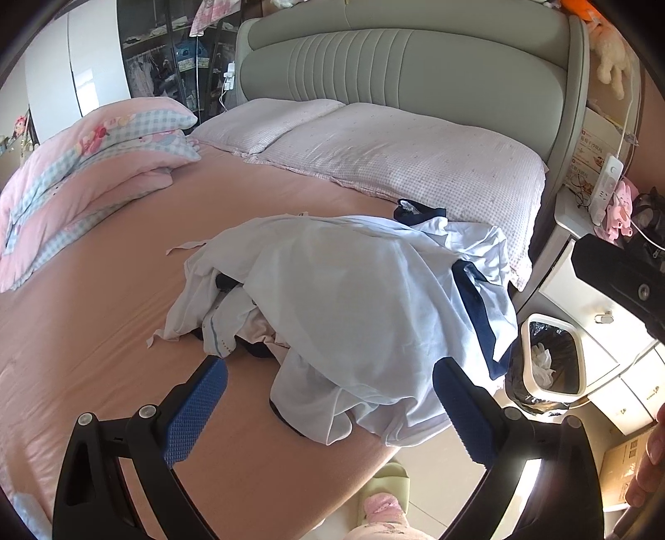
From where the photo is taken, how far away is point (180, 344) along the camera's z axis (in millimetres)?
273

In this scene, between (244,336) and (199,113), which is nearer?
(244,336)

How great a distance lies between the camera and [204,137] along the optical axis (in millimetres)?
843

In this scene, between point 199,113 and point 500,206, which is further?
point 199,113

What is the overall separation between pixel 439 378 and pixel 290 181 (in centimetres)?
51.9

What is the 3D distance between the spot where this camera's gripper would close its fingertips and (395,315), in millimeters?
67

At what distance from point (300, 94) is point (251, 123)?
280mm

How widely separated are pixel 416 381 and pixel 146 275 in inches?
17.06

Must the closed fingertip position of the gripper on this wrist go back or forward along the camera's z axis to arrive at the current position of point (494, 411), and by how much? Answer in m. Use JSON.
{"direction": "back", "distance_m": 0.067}

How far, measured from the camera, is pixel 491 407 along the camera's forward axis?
0.07 metres

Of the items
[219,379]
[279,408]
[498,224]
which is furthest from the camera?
[498,224]

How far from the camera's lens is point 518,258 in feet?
0.97

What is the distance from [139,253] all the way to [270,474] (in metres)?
0.46

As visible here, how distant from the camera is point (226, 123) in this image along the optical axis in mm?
837

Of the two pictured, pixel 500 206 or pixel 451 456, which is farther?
pixel 451 456

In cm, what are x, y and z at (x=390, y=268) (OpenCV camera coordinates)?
(4.7, -1.2, 19.0)

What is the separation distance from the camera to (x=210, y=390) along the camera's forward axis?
0.09 m

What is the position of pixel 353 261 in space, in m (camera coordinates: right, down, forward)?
(0.018, -0.018, 0.194)

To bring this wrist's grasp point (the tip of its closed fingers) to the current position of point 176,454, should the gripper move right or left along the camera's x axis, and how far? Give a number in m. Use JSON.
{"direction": "left", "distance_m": 0.049}

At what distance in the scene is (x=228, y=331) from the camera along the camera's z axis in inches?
8.71

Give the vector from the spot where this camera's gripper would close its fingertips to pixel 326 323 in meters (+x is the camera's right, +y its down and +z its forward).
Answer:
(-0.002, -0.006, 0.059)

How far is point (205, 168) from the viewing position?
25.28 inches

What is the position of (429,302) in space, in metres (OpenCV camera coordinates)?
(0.074, 0.013, 0.179)

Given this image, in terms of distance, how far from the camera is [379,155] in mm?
432

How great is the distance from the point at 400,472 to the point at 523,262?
0.52 m

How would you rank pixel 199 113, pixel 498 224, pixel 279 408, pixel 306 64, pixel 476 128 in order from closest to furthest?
pixel 279 408 < pixel 498 224 < pixel 476 128 < pixel 306 64 < pixel 199 113

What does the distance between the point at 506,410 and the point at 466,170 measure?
1.363ft
